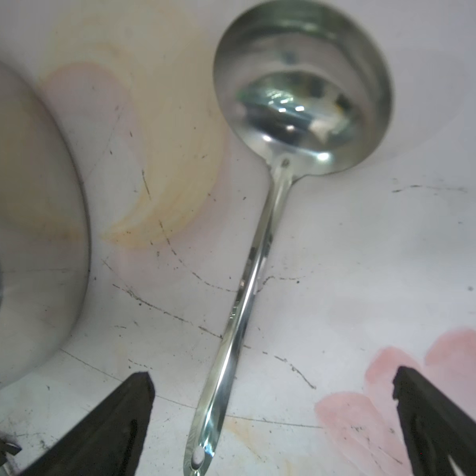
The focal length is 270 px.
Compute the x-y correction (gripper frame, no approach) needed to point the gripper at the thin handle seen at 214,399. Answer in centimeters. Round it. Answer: Move the gripper 4 cm to the left and 9 cm down.
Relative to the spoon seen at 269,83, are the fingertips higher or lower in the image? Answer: In the image, the fingertips appear lower than the spoon seen at 269,83.
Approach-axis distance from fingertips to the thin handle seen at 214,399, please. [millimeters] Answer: Around 51 mm to go.
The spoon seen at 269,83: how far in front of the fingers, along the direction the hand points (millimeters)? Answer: 85 mm or so.
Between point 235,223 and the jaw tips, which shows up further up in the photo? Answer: In the photo, point 235,223 appears further up.
